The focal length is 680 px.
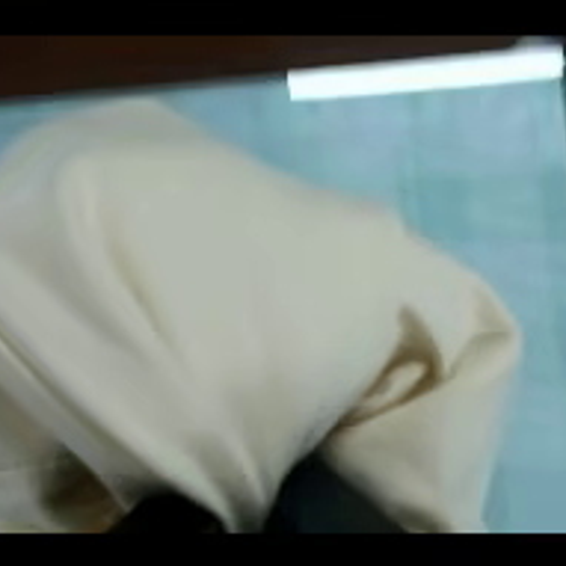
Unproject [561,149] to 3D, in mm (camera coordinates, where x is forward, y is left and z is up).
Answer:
(411, -162, 77)

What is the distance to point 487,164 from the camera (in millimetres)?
405

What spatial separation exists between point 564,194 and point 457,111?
8.0 centimetres

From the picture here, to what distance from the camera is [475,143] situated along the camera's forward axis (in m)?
0.408

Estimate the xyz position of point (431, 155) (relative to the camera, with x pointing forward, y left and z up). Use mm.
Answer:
(408, -86, 74)

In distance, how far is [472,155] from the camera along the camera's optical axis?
40.6 centimetres

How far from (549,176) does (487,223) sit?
4.6 cm

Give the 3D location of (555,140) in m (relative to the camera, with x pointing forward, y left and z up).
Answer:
(0.412, -0.158, 0.083)

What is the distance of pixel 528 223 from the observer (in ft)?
1.316

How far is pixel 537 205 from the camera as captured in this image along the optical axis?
0.403 meters

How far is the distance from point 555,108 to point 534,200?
0.066m

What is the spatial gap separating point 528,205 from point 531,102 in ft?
0.231

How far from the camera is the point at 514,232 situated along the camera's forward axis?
1.312 ft

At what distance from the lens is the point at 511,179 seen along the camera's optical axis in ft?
1.327

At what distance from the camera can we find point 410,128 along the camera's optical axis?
1.365 ft

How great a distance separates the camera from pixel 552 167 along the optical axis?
0.408 m
